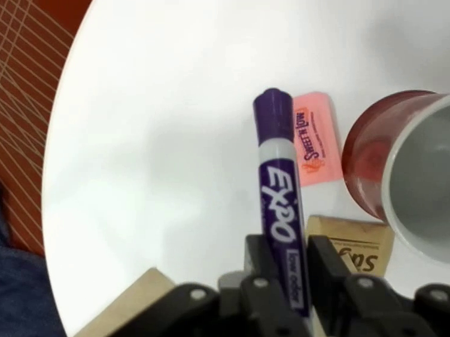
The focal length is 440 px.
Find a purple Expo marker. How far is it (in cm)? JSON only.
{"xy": [280, 198], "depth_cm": 16.5}
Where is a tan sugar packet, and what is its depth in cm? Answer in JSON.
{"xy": [356, 239], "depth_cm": 31.6}
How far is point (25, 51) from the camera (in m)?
0.559
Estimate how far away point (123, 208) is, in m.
0.322
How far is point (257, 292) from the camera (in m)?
0.122
